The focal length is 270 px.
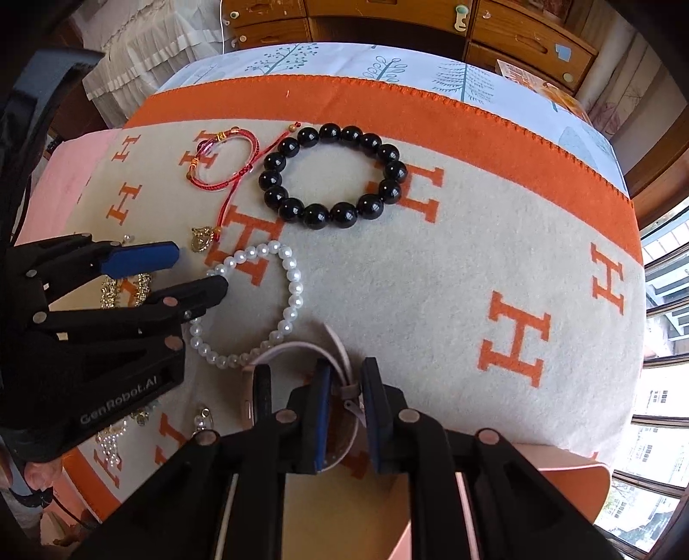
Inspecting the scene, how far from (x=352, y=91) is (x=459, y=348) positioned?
0.726ft

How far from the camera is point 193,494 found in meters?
0.042

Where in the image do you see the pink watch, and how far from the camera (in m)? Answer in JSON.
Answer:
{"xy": [339, 344], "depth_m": 0.131}

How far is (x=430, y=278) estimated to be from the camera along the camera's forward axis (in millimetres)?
138

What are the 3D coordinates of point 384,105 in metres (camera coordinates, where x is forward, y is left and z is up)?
(0.172, -0.032, 0.156)

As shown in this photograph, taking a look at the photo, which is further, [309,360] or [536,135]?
[536,135]

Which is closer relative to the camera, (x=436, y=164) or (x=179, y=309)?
(x=179, y=309)

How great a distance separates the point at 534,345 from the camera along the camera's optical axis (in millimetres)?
124

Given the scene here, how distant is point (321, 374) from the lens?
0.108 m

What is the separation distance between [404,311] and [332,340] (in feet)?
0.132

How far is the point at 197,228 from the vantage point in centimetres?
16.0

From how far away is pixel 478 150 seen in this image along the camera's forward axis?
0.156m

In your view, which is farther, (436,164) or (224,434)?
(436,164)

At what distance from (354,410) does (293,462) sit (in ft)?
0.200

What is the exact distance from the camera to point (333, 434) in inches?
4.89

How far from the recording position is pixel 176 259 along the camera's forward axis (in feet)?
0.499

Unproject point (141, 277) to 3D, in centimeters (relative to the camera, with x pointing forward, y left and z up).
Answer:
(15.5, 15.4, 1.5)

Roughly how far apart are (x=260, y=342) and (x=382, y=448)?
0.307ft
